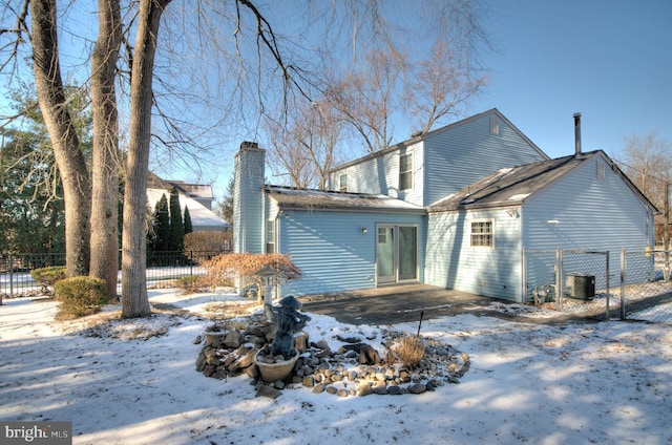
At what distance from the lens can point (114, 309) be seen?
7.38 meters

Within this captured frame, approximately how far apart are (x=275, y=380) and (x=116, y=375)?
2.12 meters

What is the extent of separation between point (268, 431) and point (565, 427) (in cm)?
282

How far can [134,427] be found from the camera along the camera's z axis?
2939 millimetres

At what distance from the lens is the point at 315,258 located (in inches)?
379

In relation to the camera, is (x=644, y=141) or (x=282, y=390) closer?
(x=282, y=390)

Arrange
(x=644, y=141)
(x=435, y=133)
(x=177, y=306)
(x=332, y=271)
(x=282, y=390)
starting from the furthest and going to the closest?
1. (x=644, y=141)
2. (x=435, y=133)
3. (x=332, y=271)
4. (x=177, y=306)
5. (x=282, y=390)

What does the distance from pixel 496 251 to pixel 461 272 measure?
4.71 ft

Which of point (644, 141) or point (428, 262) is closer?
point (428, 262)

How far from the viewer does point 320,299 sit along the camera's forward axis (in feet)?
29.5

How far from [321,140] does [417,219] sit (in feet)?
17.1

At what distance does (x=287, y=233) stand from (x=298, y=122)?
10.4ft

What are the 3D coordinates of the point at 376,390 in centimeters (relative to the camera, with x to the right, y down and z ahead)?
(46, 193, 362)

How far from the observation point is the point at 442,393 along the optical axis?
12.0 feet

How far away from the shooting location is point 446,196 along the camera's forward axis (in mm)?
12117

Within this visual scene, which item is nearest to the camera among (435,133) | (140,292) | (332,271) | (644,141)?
(140,292)

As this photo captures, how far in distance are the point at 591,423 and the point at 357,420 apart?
7.52 feet

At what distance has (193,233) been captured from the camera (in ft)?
64.5

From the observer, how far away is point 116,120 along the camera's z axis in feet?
26.0

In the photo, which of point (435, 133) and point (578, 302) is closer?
point (578, 302)

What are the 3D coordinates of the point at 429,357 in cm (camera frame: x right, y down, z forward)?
(132, 189, 445)

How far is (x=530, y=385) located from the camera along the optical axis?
3.86 meters

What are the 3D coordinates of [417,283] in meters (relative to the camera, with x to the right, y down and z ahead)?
(2.96, 2.23, 11.52)
